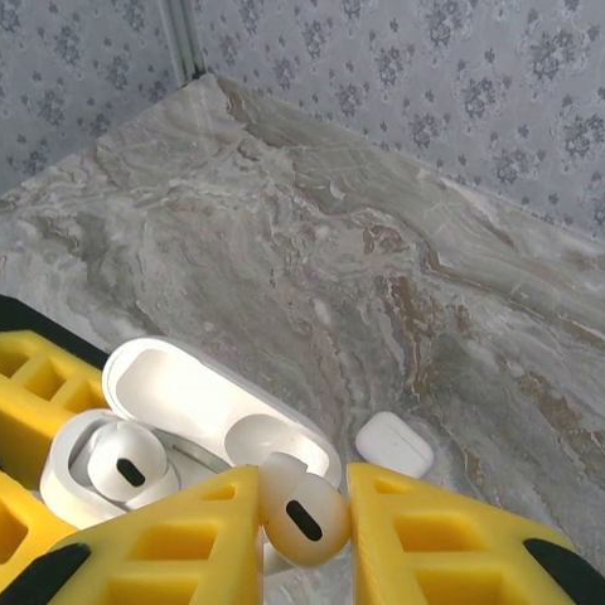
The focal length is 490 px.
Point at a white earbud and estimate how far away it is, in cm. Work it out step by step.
Position in the image: (305, 513)
Edges: (260, 473), (337, 551)
Apparent size = sqrt((337 - 260)**2 + (551 - 473)**2) = 110 px
Real size ~ 1.9 cm
Depth = focal length * real size / apparent size = 490 * 1.9 / 110 = 8.5 cm
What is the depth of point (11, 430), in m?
0.126
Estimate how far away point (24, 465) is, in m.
0.136
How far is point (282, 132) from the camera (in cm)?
67.9
